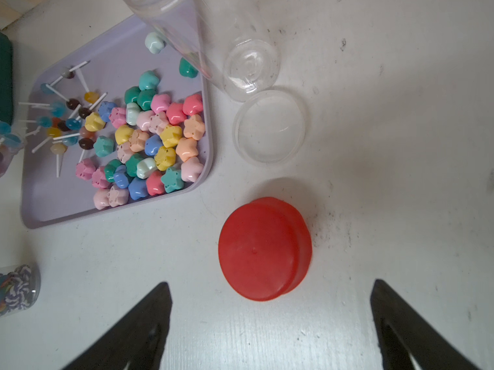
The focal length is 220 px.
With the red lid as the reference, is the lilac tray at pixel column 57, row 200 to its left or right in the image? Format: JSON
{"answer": "left"}
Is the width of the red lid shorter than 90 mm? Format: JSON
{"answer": true}
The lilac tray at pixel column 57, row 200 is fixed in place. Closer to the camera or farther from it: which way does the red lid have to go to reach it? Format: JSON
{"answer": "farther"}
